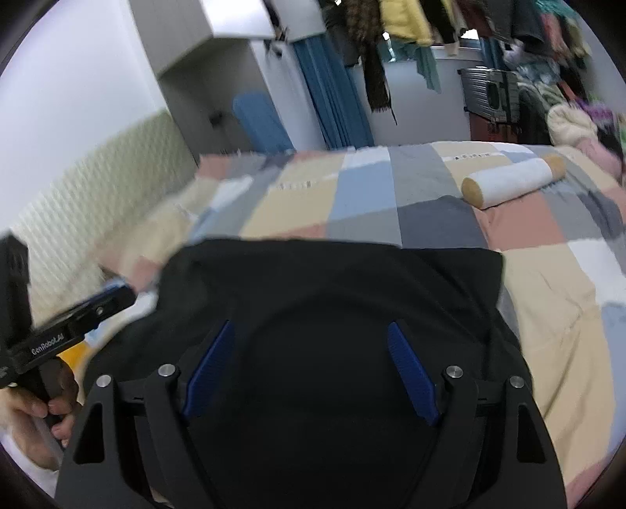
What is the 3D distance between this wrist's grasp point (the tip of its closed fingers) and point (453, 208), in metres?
0.455

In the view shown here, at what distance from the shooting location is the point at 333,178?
723mm

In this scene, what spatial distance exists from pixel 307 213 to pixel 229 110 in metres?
1.253

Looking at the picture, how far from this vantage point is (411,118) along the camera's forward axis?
1.803 metres

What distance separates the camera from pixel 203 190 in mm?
893

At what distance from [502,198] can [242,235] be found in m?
0.644

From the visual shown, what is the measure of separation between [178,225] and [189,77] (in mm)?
1143

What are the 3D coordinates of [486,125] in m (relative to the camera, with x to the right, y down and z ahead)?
(1.346, -1.013, 1.257)

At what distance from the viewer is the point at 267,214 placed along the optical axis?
67.3cm

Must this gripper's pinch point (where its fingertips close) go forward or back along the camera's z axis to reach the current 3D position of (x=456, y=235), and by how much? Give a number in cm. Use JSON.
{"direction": "forward", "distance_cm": 26.2}

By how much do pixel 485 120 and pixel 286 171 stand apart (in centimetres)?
163.6

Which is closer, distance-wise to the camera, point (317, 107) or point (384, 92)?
point (384, 92)

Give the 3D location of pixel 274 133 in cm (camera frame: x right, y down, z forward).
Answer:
(-19.7, -69.7, 120.9)

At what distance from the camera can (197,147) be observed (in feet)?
4.127

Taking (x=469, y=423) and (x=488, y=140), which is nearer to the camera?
(x=469, y=423)

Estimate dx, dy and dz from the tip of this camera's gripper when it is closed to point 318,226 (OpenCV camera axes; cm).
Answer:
(1.9, -11.1, 43.2)

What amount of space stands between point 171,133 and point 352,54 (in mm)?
1207

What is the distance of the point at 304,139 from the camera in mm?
1683

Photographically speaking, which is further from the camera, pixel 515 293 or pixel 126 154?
pixel 126 154

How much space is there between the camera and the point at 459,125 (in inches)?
66.07

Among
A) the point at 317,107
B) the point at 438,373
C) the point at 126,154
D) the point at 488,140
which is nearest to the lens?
the point at 438,373

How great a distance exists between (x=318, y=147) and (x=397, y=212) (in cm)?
167.7

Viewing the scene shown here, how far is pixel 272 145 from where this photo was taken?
1.171 metres

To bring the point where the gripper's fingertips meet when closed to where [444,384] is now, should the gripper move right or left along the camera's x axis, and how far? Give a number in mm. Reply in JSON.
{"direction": "right", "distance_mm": 49}

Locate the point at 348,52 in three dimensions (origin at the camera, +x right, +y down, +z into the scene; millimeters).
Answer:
(245, -1317, 1107)

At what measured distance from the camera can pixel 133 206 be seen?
0.873 meters

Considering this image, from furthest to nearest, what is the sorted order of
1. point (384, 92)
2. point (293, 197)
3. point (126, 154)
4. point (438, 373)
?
point (384, 92) → point (126, 154) → point (293, 197) → point (438, 373)
